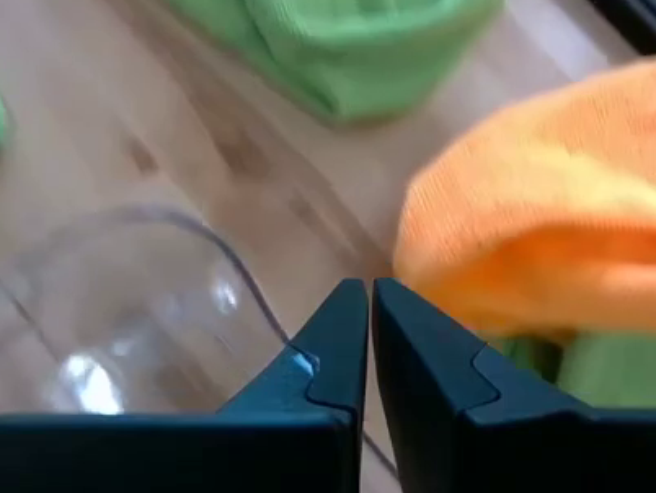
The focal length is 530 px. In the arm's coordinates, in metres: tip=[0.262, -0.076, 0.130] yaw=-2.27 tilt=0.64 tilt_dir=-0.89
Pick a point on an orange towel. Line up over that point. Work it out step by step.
Orange towel: at (578, 227)
Spot straight below the gripper: (309, 338)
Gap right in the image ≈ 0.094 m
Gap up in the image ≈ 0.037 m
Image right, in the arm's axes = (cos(yaw), sin(yaw)) = (cos(-2.27), sin(-2.27)) = (-0.644, -0.765)
Image up, in the arm's axes = (-sin(yaw), cos(yaw)) = (0.765, -0.644)
Move = gap right · image right + gap up · image up = 0.094 · (-0.644, -0.765) + 0.037 · (0.765, -0.644) = (-0.032, -0.096) m
New position = tip + move = (0.262, -0.076) + (-0.032, -0.096) = (0.230, -0.172) m
Distance to move = √((-0.032)² + (-0.096)²) = 0.101 m
Lined up to begin with (within 0.02 m)? 0.101 ≥ 0.02, so no
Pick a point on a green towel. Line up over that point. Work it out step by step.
Green towel: at (353, 5)
Spot straight below the gripper: (309, 338)
Gap right in the image ≈ 0.018 m
Gap up in the image ≈ 0.167 m
Image right, in the arm's axes = (cos(yaw), sin(yaw)) = (cos(-2.27), sin(-2.27)) = (-0.644, -0.765)
Image up, in the arm's axes = (-sin(yaw), cos(yaw)) = (0.765, -0.644)
Move = gap right · image right + gap up · image up = 0.018 · (-0.644, -0.765) + 0.167 · (0.765, -0.644) = (0.116, -0.121) m
New position = tip + move = (0.262, -0.076) + (0.116, -0.121) = (0.378, -0.197) m
Distance to move = √(0.116² + (-0.121)²) = 0.168 m
Lined up to begin with (within 0.02 m)? 0.168 ≥ 0.02, so no
